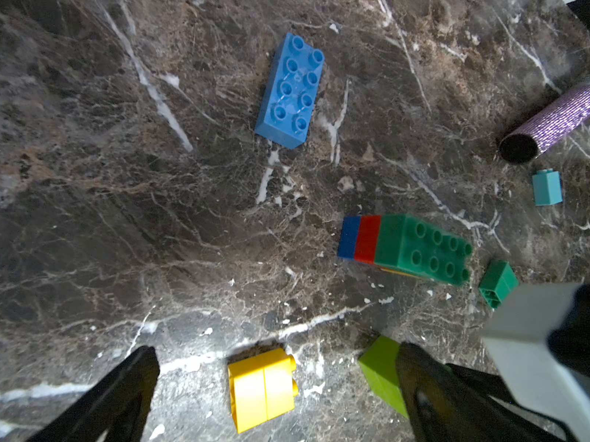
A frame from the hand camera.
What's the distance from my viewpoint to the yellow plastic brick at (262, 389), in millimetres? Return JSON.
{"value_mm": 155}

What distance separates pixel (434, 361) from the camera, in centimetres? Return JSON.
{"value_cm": 9}

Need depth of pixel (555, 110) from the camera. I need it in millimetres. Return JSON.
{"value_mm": 324}

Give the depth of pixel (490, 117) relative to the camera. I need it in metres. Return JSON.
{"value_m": 0.32}

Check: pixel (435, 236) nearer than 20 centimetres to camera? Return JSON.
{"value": true}

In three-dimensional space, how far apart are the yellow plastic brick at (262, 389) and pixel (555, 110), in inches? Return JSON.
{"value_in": 17}

